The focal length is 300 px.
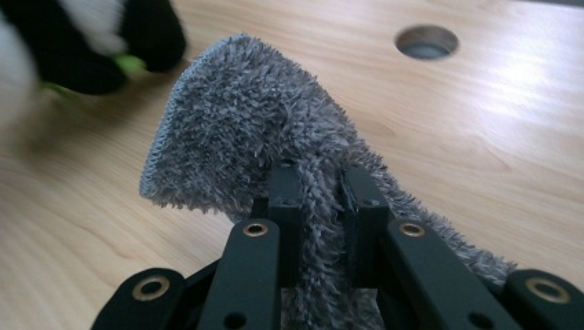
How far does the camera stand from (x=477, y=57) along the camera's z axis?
229 millimetres

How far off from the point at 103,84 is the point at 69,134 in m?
0.059

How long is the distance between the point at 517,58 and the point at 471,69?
0.116 feet

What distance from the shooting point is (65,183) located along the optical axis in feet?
0.703

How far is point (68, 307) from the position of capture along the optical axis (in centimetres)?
16.2

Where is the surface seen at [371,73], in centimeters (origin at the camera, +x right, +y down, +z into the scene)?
(6.3, -7.2, 23.5)

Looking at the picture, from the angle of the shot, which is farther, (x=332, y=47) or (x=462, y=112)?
(x=332, y=47)

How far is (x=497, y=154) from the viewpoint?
179mm

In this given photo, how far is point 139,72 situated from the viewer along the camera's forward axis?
28.1cm

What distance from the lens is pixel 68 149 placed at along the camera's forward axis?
0.769 ft

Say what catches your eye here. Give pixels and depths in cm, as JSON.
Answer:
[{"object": "cloth", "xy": [248, 129], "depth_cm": 9.9}]

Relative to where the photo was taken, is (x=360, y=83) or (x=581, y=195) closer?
(x=581, y=195)

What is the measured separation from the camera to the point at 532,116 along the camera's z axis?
0.191 metres

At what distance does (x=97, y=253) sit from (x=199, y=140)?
0.128 m

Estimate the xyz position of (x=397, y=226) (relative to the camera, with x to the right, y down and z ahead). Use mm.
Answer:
(26, 15, 73)

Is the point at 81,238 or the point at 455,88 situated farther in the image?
the point at 455,88

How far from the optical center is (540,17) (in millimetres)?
245

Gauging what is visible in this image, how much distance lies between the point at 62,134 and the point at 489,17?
1.229 ft
